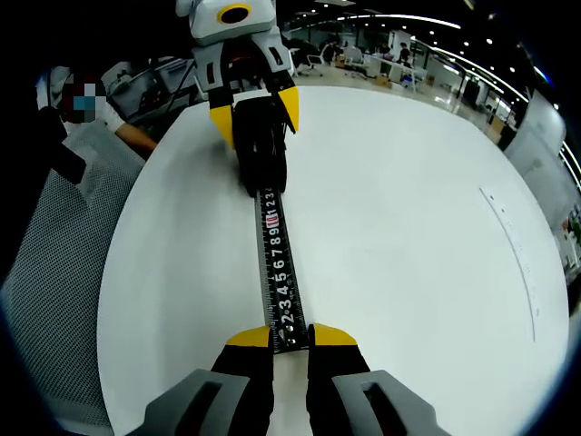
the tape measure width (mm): 24
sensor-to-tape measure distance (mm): 122
